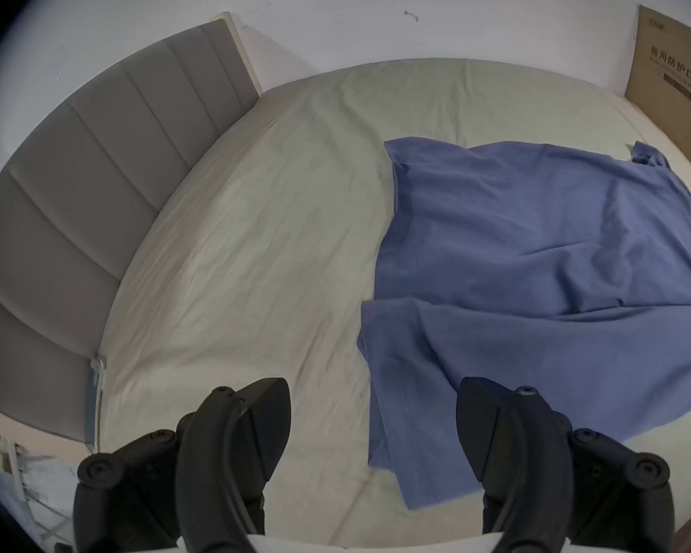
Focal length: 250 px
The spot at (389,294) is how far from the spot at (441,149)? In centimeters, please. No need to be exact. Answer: 20
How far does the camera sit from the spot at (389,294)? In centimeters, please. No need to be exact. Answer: 20
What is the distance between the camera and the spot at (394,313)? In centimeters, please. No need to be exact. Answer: 19
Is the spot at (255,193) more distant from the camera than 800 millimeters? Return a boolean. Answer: false
